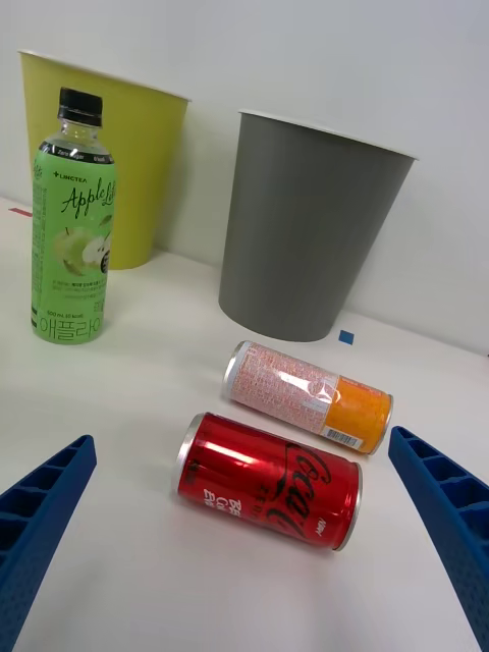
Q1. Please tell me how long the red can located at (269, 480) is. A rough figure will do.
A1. Approx. 10 cm.

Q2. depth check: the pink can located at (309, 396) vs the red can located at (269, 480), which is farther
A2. The pink can.

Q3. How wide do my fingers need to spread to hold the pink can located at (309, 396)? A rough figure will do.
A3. Approx. 5 cm.

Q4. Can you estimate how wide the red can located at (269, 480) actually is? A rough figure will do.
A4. Approx. 5 cm.

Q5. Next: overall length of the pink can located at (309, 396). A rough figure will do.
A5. Approx. 13 cm.

